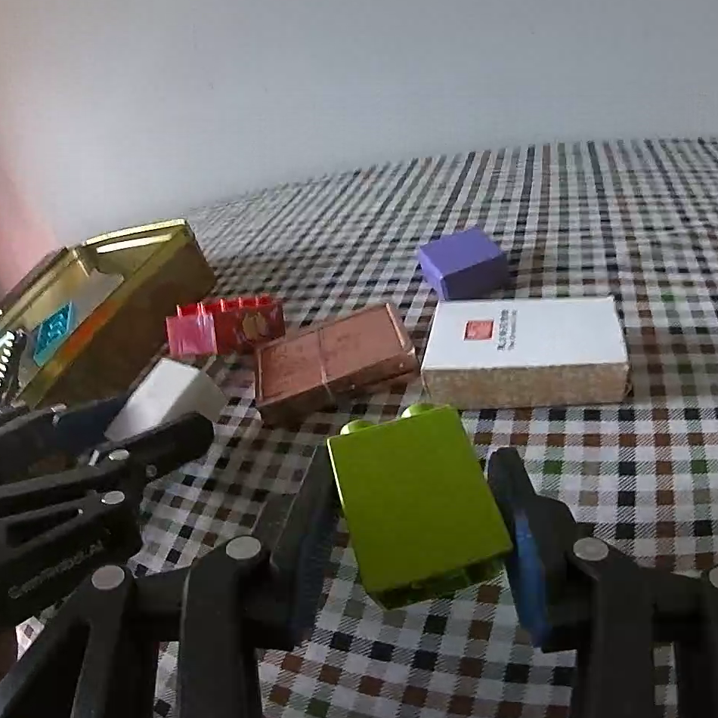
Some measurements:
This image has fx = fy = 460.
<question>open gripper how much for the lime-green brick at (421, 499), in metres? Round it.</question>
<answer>0.03 m</answer>
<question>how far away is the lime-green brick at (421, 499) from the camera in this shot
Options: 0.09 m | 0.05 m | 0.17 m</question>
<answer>0.09 m</answer>
